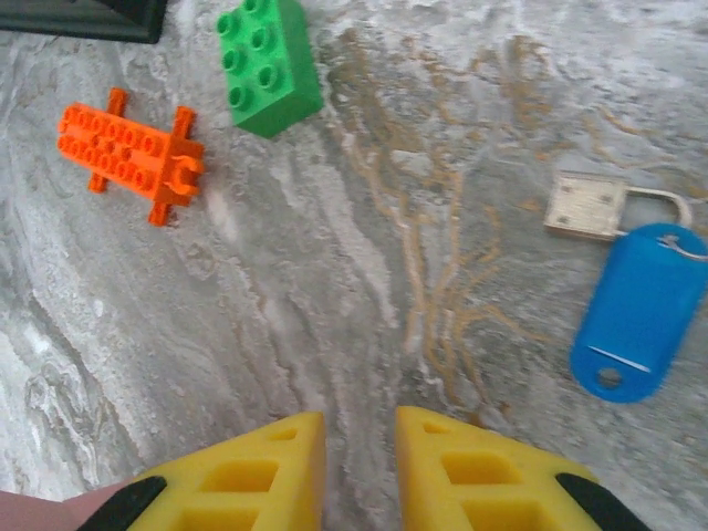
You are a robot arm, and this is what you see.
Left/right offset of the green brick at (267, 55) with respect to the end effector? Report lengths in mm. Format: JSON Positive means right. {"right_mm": -34}
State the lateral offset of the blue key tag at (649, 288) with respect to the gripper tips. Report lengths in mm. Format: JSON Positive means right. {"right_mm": 74}
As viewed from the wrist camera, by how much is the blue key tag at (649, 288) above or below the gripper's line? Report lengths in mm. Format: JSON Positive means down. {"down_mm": -21}
